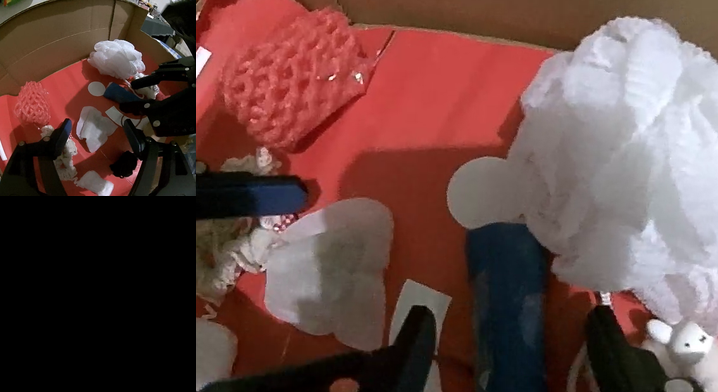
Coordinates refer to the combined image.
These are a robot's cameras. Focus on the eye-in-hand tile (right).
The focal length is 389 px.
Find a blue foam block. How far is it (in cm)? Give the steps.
Location: (509, 335)
Edges: (473, 334), (544, 330)
Span in pixels = sqrt((544 - 473)**2 + (334 - 330)**2) = 71 px
True span ~ 2.3 cm
Depth = focal length * true span / span in pixels = 389 * 2.3 / 71 = 12.6 cm
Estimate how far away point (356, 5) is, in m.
0.181
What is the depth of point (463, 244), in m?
0.146
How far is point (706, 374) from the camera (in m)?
0.105
